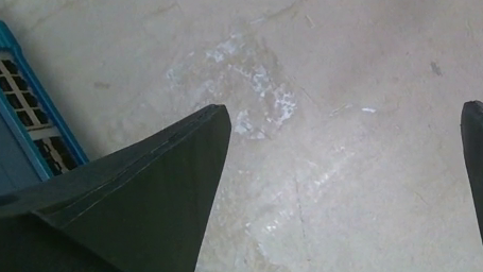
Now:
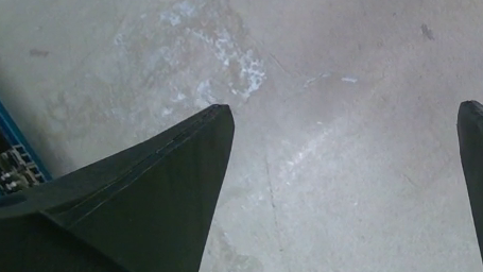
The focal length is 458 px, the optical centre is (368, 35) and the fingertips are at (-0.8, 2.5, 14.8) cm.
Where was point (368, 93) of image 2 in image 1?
[384, 121]
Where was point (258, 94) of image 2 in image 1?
[289, 122]
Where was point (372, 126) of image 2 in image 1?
[388, 151]
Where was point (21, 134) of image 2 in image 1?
[85, 155]
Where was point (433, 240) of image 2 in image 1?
[442, 252]
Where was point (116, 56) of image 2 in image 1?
[167, 88]
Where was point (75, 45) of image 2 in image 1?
[133, 78]
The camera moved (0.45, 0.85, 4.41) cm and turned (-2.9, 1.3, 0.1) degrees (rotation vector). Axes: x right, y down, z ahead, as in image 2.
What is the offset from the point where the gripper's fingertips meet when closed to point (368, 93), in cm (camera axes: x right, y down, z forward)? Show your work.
Same point in image 1: (384, 121)
Lens distortion: small
Corrected for the turn = (384, 121) rotated by (2.9, -1.3, -0.1) degrees = (374, 97)
Shift in x = 374 - 368 = 6 px, too small to triangulate
Depth by eye: about 26.9 cm
Right of the camera = (x - centre x) * depth / focal length = (368 - 368) * 26.9 / 458 = 0.0 cm
Down from the camera = (y - centre y) * depth / focal length = (93 - 35) * 26.9 / 458 = 3.4 cm
From the fingertips = (right, down, depth) - fingertips = (0.0, 3.4, 26.9) - (-0.8, 2.5, 14.8) = (0.8, 0.9, 12.1) cm
Between the fingers? no
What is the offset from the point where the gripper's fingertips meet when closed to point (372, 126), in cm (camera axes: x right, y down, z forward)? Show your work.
Same point in image 1: (388, 151)
Lens distortion: small
Corrected for the turn = (388, 151) rotated by (2.9, -1.3, -0.1) degrees = (378, 127)
Shift in x = 378 - 372 = 6 px, too small to triangulate
Depth by eye: about 26.9 cm
Right of the camera = (x - centre x) * depth / focal length = (372 - 368) * 26.9 / 458 = 0.2 cm
Down from the camera = (y - centre y) * depth / focal length = (126 - 35) * 26.9 / 458 = 5.3 cm
From the fingertips = (right, down, depth) - fingertips = (0.2, 5.3, 26.9) - (-0.8, 2.5, 14.8) = (1.0, 2.8, 12.1) cm
Between the fingers? no
